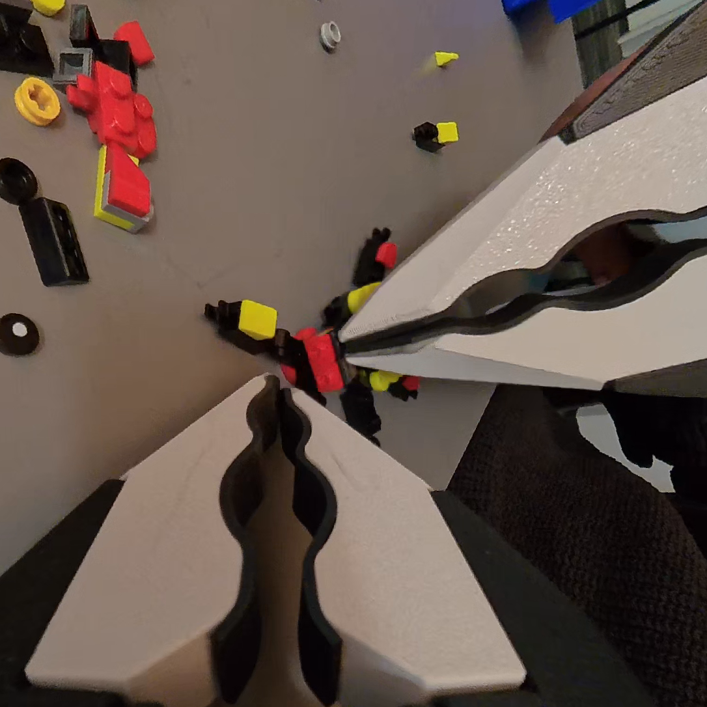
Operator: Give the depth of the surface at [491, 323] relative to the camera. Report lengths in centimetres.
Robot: About 13.8 centimetres from the camera.
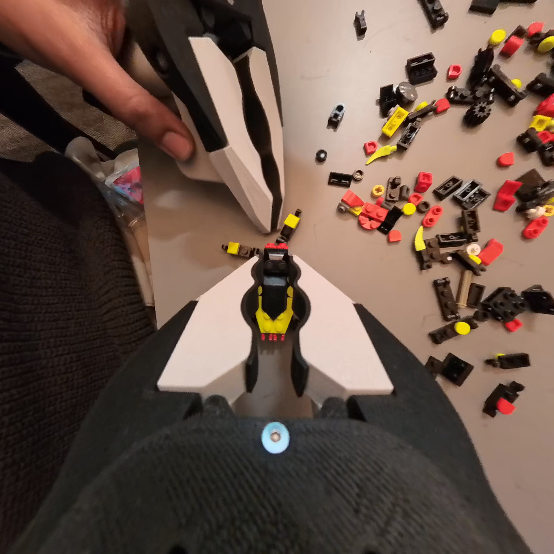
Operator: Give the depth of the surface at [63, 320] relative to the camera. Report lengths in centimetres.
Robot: About 15.3 centimetres from the camera.
